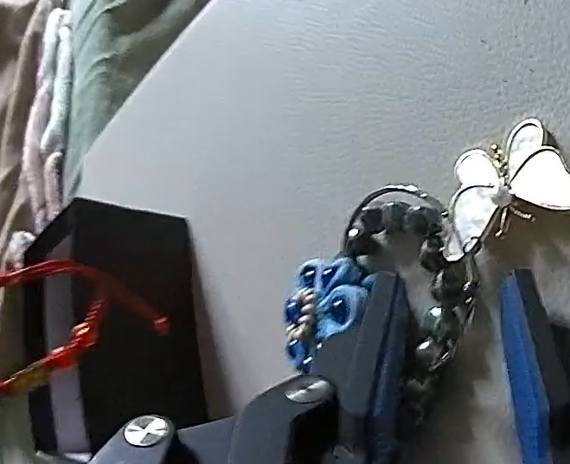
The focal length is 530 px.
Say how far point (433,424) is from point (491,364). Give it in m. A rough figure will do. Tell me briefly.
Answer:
distance from point (433,424) to point (491,364) is roughly 0.03 meters
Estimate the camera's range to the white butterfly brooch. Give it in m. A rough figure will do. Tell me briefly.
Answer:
From the lens, the white butterfly brooch is about 0.12 meters away.
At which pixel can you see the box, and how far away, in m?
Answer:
(122,294), 0.22 meters
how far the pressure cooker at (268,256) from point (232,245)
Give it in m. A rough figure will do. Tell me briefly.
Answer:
The camera can't see the pressure cooker from here.
